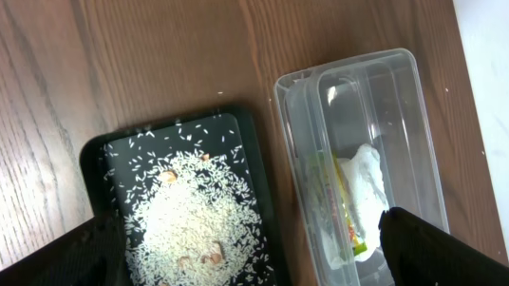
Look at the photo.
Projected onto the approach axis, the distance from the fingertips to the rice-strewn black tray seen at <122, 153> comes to 23.1 cm.
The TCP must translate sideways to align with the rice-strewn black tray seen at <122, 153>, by 15.0 cm to the left.
